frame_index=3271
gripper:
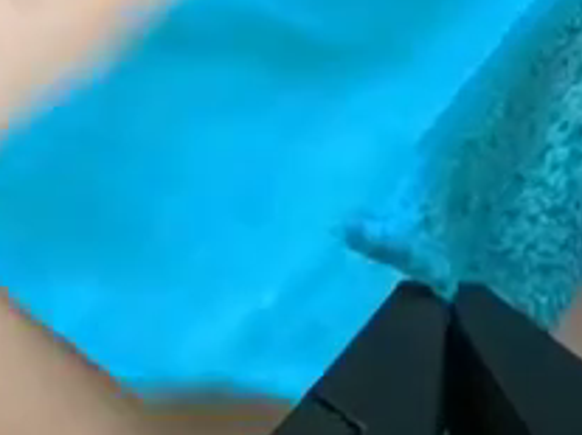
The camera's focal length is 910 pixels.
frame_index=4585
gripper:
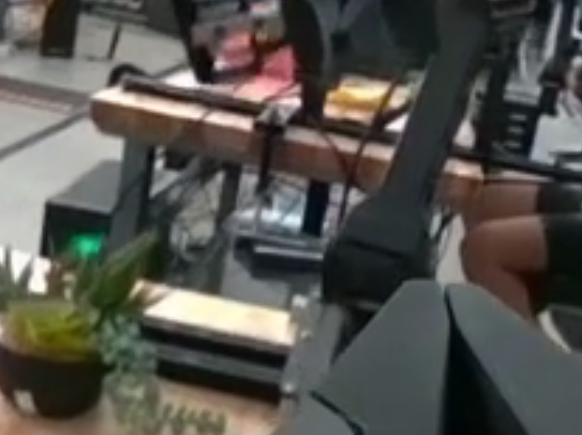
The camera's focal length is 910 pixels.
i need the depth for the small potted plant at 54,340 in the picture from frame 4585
about 0.653 m
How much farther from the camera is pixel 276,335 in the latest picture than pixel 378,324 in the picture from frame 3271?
0.747 m
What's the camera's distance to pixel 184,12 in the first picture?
about 0.331 m
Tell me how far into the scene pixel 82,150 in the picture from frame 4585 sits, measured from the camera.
about 4.433 m
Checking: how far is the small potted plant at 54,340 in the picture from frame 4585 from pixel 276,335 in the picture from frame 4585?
about 0.240 m
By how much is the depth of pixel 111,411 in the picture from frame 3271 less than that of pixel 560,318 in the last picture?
1.709 m
